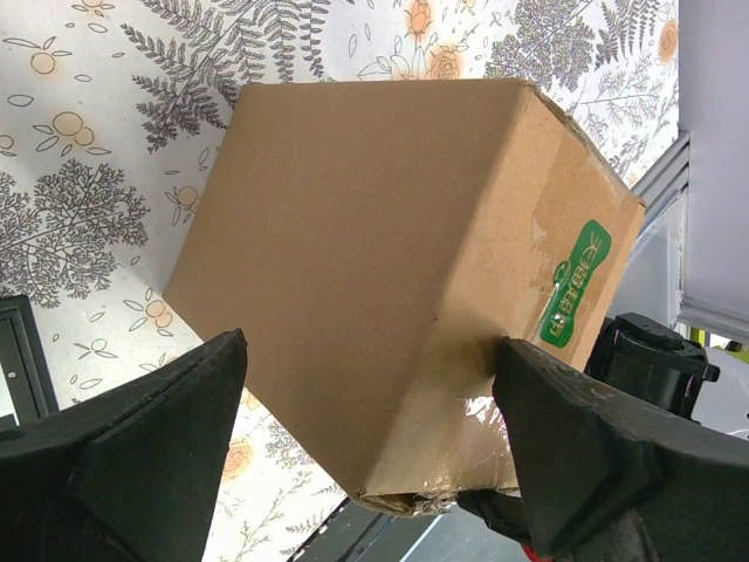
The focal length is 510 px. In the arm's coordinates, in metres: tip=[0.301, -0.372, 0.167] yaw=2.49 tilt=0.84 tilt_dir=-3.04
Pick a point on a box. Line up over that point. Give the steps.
Box: at (418, 221)
Spot straight below the gripper: (370, 349)
Error right in the picture ≈ 0.008 m
Error up in the picture ≈ 0.039 m
Picture right, in the arm's axes = (cos(yaw), sin(yaw)) = (cos(2.49), sin(2.49)) = (-0.795, 0.606)
Picture up, in the arm's axes = (-sin(yaw), cos(yaw)) = (-0.606, -0.795)
Move = error right * picture right + error up * picture up = 0.008 * (-0.795, 0.606) + 0.039 * (-0.606, -0.795) = (-0.030, -0.026) m
New position = tip + move = (0.301, -0.372) + (-0.030, -0.026) = (0.271, -0.398) m
Length of the move = sqrt((-0.030)^2 + (-0.026)^2) = 0.040 m
Lined up before the move (within 0.02 m)? 0.040 >= 0.02, so no
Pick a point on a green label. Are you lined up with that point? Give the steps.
Green label: at (574, 272)
Spot straight below the gripper: (370, 349)
Error right in the picture ≈ 0.062 m
Error up in the picture ≈ 0.018 m
Picture right, in the arm's axes = (cos(yaw), sin(yaw)) = (cos(2.49), sin(2.49)) = (-0.795, 0.606)
Picture up, in the arm's axes = (-sin(yaw), cos(yaw)) = (-0.606, -0.795)
Move = error right * picture right + error up * picture up = 0.062 * (-0.795, 0.606) + 0.018 * (-0.606, -0.795) = (-0.060, 0.023) m
New position = tip + move = (0.301, -0.372) + (-0.060, 0.023) = (0.241, -0.349) m
Length of the move = sqrt((-0.060)^2 + 0.023^2) = 0.064 m
Lined up (within 0.02 m)? 0.064 >= 0.02, so no
